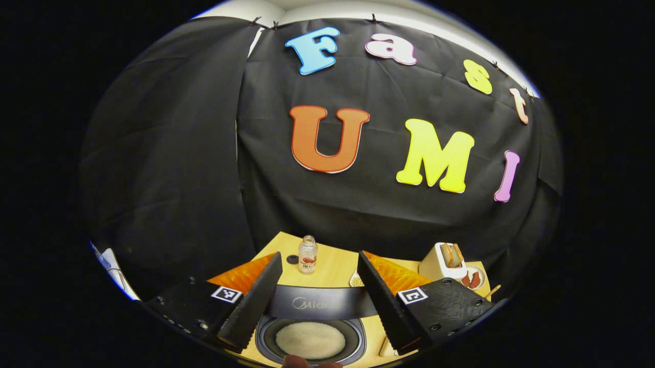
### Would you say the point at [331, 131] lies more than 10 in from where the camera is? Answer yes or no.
yes

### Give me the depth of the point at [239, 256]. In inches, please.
Looks like 30.3 in.

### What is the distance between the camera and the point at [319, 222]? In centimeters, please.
70.3 cm.

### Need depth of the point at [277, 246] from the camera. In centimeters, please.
Its depth is about 60.3 cm.

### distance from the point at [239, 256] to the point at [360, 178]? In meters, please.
About 0.819 m.

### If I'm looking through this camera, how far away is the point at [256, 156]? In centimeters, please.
Close to 66.5 cm.

